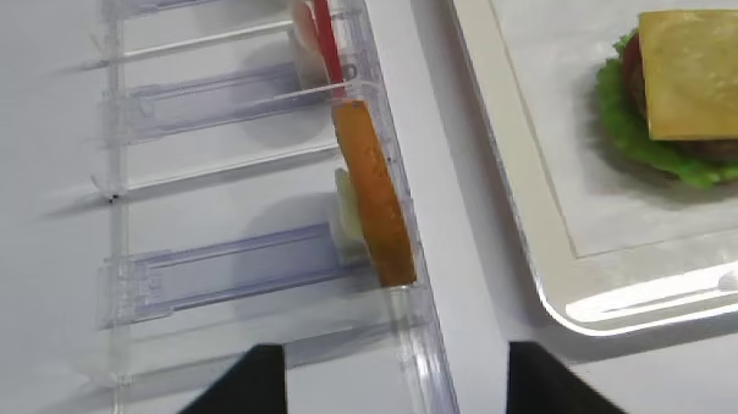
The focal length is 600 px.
Give the horizontal offset in the image from the fingertips to the orange-yellow cheese at column 715, row 55.
right by 17.9 cm

How far is the fingertip position from the brown-orange disc at column 376, row 207?
14.6 cm

Does the TCP fall short of the orange-yellow cheese at column 715, row 55 after 47 cm along its heading? Answer yes or no.
no

